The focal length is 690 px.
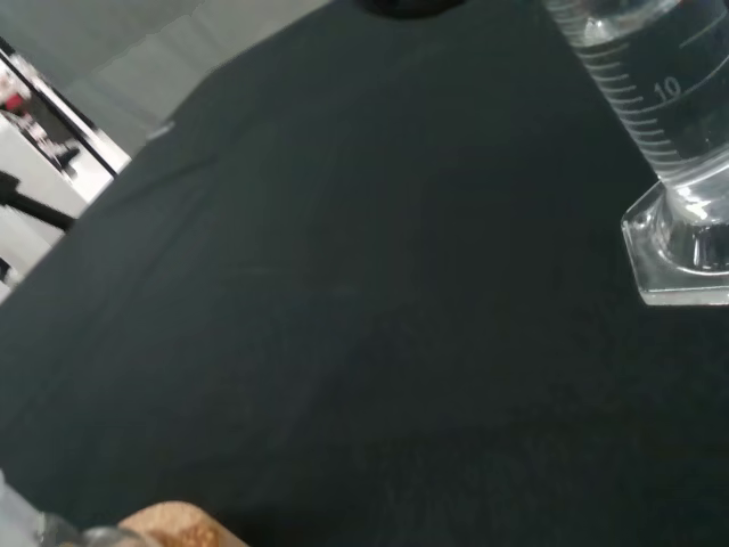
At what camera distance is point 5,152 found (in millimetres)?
2531

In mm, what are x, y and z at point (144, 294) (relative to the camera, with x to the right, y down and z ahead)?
(-156, 14, 489)

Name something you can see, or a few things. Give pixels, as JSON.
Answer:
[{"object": "cylinder", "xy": [671, 149]}]

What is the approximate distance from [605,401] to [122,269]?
438 mm

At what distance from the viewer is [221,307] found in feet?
1.324

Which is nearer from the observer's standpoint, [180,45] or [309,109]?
[309,109]

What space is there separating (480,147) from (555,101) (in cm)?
4.3

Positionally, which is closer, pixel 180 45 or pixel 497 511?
pixel 497 511

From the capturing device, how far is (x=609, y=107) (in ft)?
1.063

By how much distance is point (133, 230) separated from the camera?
61.9cm

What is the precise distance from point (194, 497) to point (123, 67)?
7.261 feet

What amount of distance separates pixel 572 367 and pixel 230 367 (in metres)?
0.183

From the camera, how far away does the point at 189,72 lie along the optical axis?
84.82 inches

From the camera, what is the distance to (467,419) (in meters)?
0.234

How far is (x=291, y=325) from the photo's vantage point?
344mm

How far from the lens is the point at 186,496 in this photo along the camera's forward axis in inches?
11.48

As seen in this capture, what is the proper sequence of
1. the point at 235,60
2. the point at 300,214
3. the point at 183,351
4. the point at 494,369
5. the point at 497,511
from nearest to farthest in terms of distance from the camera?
the point at 497,511 → the point at 494,369 → the point at 183,351 → the point at 300,214 → the point at 235,60

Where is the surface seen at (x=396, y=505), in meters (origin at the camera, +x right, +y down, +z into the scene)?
(0.009, 0.074, 0.225)
